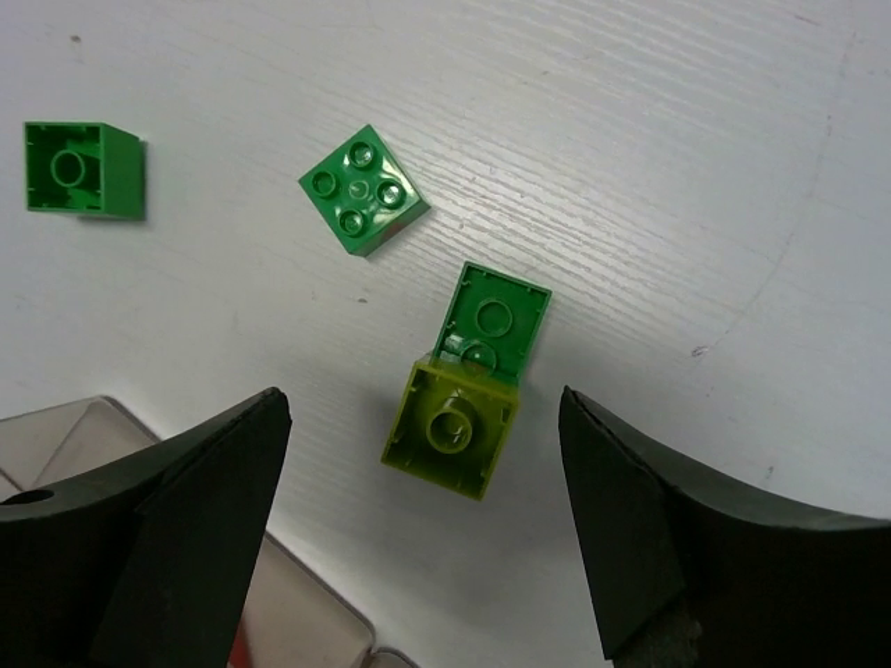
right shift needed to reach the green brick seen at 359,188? no
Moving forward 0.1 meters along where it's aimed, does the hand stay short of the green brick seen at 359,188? no
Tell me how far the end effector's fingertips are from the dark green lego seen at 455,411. 1 centimeter
